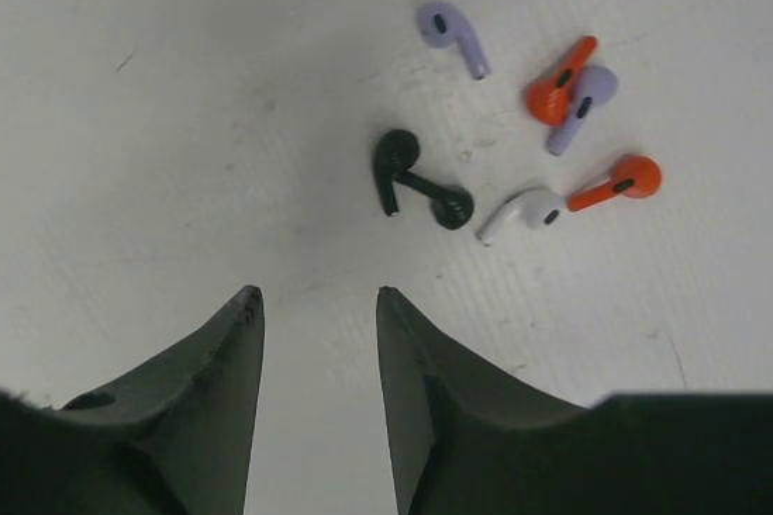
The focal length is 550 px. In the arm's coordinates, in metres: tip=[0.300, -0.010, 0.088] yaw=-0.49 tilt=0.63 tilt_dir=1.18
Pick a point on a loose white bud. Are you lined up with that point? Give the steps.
Loose white bud: at (521, 211)
Spot straight below the gripper: (335, 234)
Offset right in the picture ≈ 0.071 m
Offset up in the picture ≈ 0.011 m
Picture right, in the arm's axes = (cos(yaw), sin(yaw)) = (cos(-0.49), sin(-0.49)) = (0.882, -0.471)
Picture up, in the arm's axes = (-sin(yaw), cos(yaw)) = (0.471, 0.882)
Move = offset right * picture right + offset up * picture up = 0.071 * (0.882, -0.471) + 0.011 * (0.471, 0.882) = (0.068, -0.024) m
New position = tip + move = (0.300, -0.010) + (0.068, -0.024) = (0.368, -0.034) m
Length of the move = sqrt(0.068^2 + (-0.024)^2) = 0.072 m
Lined up (within 0.02 m)? 0.072 >= 0.02, so no
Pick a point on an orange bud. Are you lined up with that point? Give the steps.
Orange bud: at (616, 182)
Spot straight below the gripper: (335, 234)
Offset right in the picture ≈ 0.102 m
Offset up in the picture ≈ 0.024 m
Picture right, in the arm's axes = (cos(yaw), sin(yaw)) = (cos(-0.49), sin(-0.49)) = (0.882, -0.471)
Picture up, in the arm's axes = (-sin(yaw), cos(yaw)) = (0.471, 0.882)
Move = offset right * picture right + offset up * picture up = 0.102 * (0.882, -0.471) + 0.024 * (0.471, 0.882) = (0.101, -0.027) m
New position = tip + move = (0.300, -0.010) + (0.101, -0.027) = (0.401, -0.037) m
Length of the move = sqrt(0.101^2 + (-0.027)^2) = 0.105 m
Lined up (within 0.02 m)? 0.105 >= 0.02, so no
